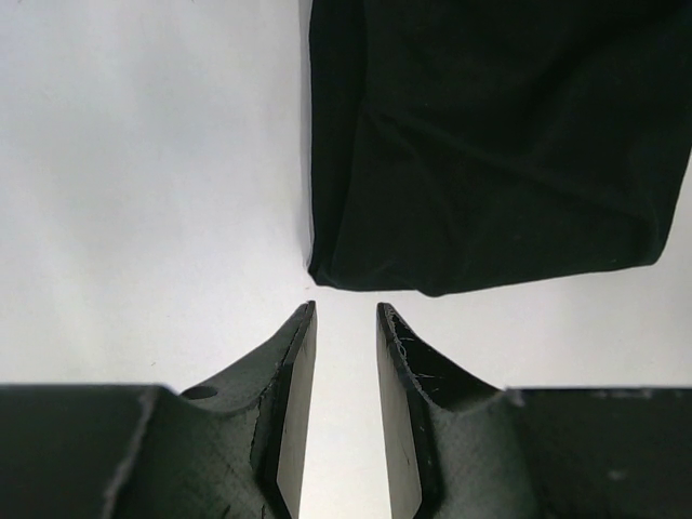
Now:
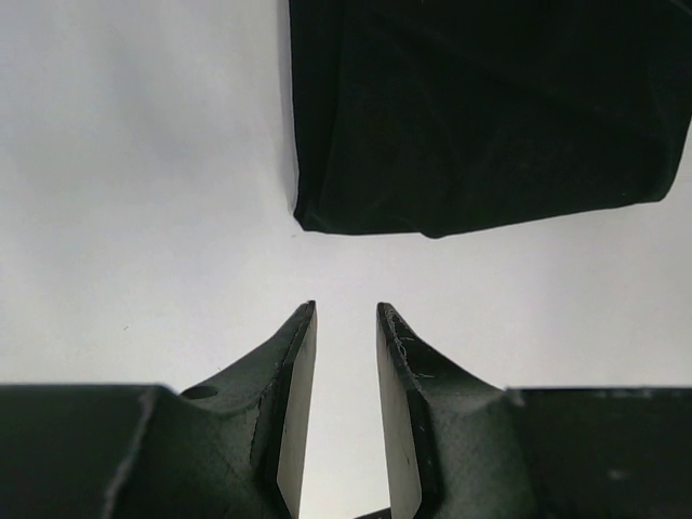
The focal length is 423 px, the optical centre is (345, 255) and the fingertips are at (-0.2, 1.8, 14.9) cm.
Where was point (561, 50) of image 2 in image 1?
[550, 143]
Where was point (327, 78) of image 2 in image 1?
[341, 162]
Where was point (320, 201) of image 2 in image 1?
[332, 262]
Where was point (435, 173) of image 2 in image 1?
[434, 243]
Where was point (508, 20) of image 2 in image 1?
[502, 118]
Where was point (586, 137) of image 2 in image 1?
[575, 214]
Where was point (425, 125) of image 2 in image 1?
[426, 204]
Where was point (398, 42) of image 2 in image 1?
[404, 137]
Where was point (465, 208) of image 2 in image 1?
[462, 272]
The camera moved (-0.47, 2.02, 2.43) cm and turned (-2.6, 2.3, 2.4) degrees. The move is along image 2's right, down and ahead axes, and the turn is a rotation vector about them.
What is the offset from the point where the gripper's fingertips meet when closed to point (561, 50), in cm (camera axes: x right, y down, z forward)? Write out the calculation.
Match in image 1: (550, 143)
Lens distortion: small
With the camera's turn undone = (550, 143) rotated by (2.6, -2.3, -2.4) degrees = (527, 116)
Shift in y = 116 - 50 = 66 px
Pixels from centre = 116 - 255 = -139 px
Depth = (focal length · move down - pixels from centre · move ahead) / shift = (423 · 2.02 - (-139) · 2.43) / 66 = (854.46 - (-337.77)) / 66 = 1192.23 / 66 = 18.1 cm
Right of the camera = (x - centre x) · depth / focal length = (561 - 345) · 18.1 / 423 = 9.2 cm
Down from the camera = (y - centre y) · depth / focal length = (50 - 255) · 18.1 / 423 = -8.8 cm
From the fingertips = (right, down, depth) - fingertips = (9.2, -8.8, 18.1) - (-0.2, 1.8, 14.9) = (9.4, -10.6, 3.2) cm
If I closed now, would that point be between the fingertips? no
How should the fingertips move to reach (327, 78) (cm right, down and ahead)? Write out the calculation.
Match in image 1: (341, 162)
Lens distortion: small
With the camera's turn undone = (341, 162) rotated by (2.6, -2.3, -2.4) degrees = (320, 142)
Shift in y = 142 - 78 = 64 px
Pixels from centre = 142 - 255 = -113 px
Depth = (focal length · move down - pixels from centre · move ahead) / shift = (423 · 2.02 - (-113) · 2.43) / 64 = (854.46 - (-274.59)) / 64 = 1129.05 / 64 = 17.6 cm
Right of the camera = (x - centre x) · depth / focal length = (327 - 345) · 17.6 / 423 = -0.7 cm
Down from the camera = (y - centre y) · depth / focal length = (78 - 255) · 17.6 / 423 = -7.4 cm
From the fingertips = (right, down, depth) - fingertips = (-0.7, -7.4, 17.6) - (-0.2, 1.8, 14.9) = (-0.5, -9.2, 2.7) cm
If I closed now, would that point be between the fingertips? no
